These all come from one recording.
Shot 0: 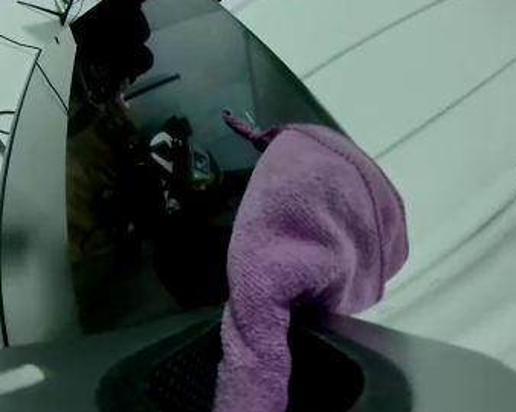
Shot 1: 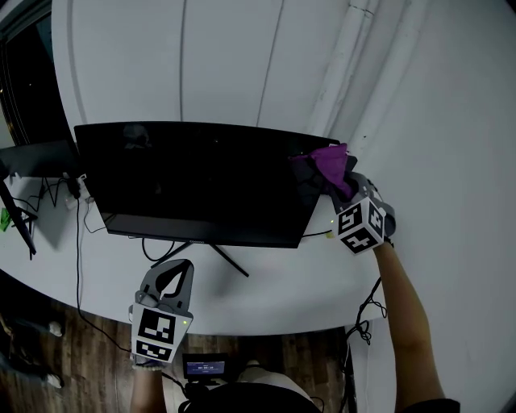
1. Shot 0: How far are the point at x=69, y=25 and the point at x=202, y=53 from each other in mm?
Estimated: 1152 mm.
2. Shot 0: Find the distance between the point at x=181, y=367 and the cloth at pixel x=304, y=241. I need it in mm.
About 63 mm apart.
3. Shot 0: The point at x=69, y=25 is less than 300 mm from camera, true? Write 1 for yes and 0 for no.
0
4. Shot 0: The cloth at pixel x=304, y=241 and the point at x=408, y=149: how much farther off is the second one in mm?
The gap is 376 mm.
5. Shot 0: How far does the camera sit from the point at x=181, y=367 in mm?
67 mm, roughly.
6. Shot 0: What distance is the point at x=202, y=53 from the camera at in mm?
Roughly 178 mm.
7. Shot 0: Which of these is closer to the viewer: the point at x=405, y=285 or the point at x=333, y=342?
Closer: the point at x=333, y=342
